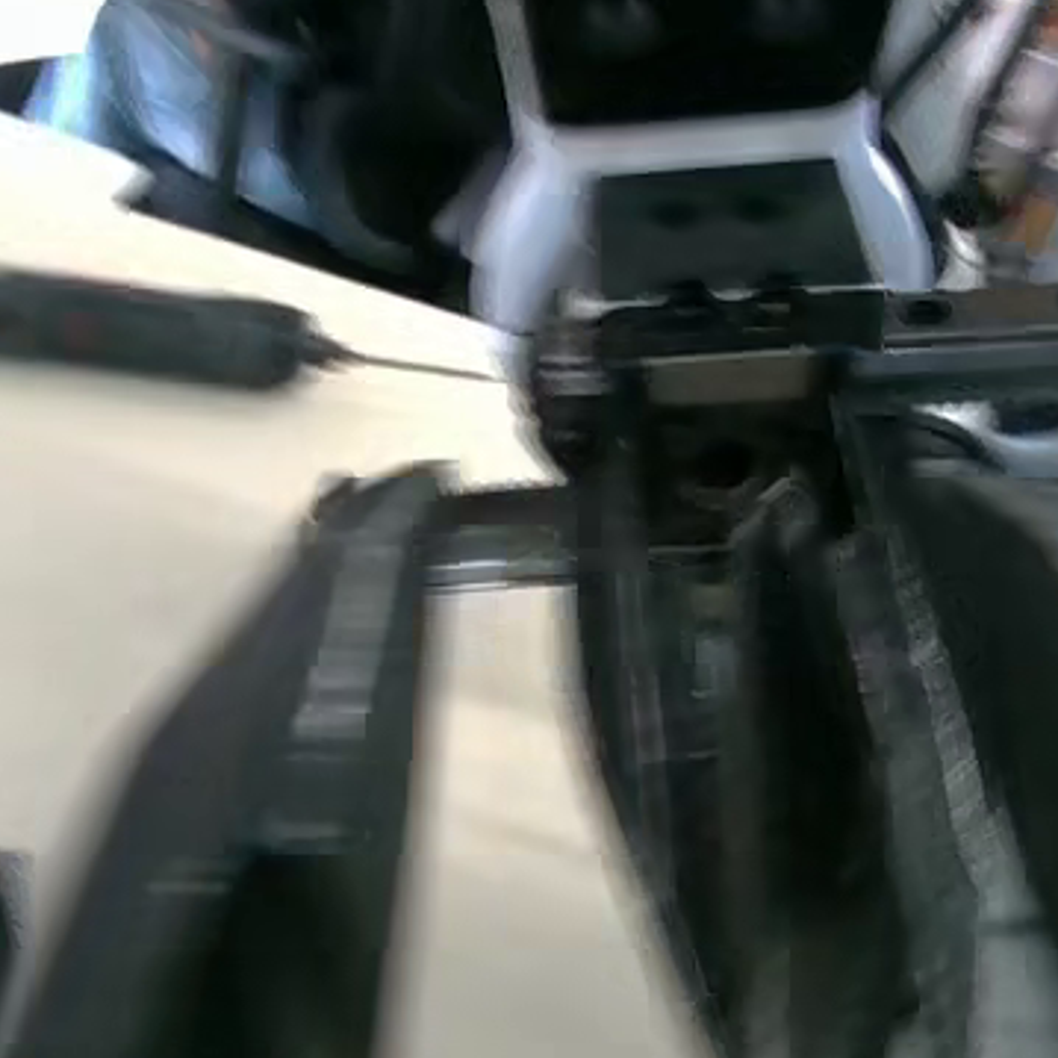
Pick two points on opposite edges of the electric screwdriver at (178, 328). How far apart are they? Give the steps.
Physical span: about 3.6 cm
Edges: (172, 379), (183, 294)
Span in the image = sqrt((183 - 172)^2 + (379 - 294)^2) = 86 px
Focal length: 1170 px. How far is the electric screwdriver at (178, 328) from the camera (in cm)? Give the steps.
Depth = focal length * physical span / span in the image = 1170 * 3.6 / 86 = 49.0 cm
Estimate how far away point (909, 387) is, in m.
0.139
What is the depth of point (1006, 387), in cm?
14.0
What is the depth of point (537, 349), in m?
0.142
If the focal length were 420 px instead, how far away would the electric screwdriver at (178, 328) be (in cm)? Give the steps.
Depth = focal length * physical span / span in the image = 420 * 3.6 / 86 = 17.6 cm
